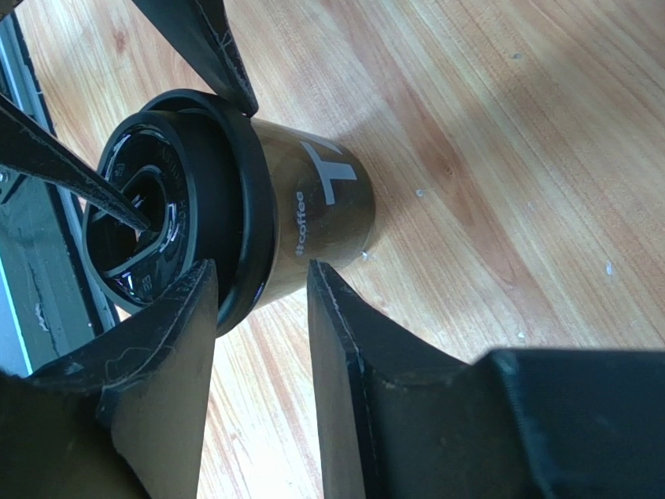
**Is the black lid at pixel [182, 161] sitting left or right of the fingertips?
A. right B. left**
B

**If we only count the gripper's forward direction, how far is the black lid at pixel [182, 161] from the fingertips?
A. 8 cm B. 4 cm C. 3 cm D. 6 cm**
C

**Determine if the end effector, advanced 3.9 cm along its pointing direction, would still be short of the black cup at pixel [249, 190].
A. No B. Yes**
A

